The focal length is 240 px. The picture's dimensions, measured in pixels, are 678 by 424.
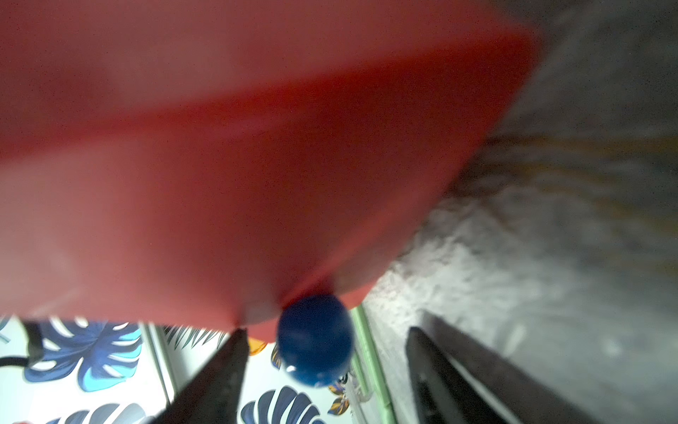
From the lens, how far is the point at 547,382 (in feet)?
0.153

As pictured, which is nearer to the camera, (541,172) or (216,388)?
(541,172)

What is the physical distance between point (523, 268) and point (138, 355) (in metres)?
0.735

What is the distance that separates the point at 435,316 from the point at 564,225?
5.5 centimetres

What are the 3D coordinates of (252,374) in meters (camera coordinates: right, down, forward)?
(-0.186, 0.381, 0.579)

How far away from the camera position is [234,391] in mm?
82

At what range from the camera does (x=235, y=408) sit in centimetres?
8.3

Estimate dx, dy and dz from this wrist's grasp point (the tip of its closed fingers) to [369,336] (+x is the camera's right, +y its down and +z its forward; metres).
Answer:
(0.031, 0.044, 0.090)

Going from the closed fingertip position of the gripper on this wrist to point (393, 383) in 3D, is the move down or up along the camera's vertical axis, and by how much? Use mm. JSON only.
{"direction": "down", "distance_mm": 61}

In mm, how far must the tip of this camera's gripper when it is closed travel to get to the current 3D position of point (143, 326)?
609

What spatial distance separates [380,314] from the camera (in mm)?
144

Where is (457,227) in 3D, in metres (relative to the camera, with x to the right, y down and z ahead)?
(0.032, 0.005, 0.059)

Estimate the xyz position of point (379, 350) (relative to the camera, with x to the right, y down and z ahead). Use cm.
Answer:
(3.7, 9.7, 17.2)

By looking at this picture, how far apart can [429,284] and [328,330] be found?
3.7 centimetres

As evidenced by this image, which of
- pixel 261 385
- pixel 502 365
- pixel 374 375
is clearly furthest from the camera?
pixel 261 385

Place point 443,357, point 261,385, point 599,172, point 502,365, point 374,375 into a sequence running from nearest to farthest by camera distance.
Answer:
1. point 599,172
2. point 502,365
3. point 443,357
4. point 374,375
5. point 261,385

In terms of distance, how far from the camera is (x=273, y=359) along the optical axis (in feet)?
1.937

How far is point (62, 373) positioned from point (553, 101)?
832 millimetres

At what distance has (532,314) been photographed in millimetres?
46

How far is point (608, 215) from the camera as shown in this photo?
0.102ft

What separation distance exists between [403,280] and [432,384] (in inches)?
1.32

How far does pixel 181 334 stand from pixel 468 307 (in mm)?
666

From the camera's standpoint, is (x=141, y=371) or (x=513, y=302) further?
(x=141, y=371)

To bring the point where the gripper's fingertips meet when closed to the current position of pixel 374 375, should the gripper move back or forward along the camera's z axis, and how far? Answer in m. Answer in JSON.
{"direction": "forward", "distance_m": 0.091}

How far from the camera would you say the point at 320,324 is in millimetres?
79

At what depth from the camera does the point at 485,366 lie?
0.063 metres

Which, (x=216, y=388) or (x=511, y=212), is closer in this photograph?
(x=511, y=212)
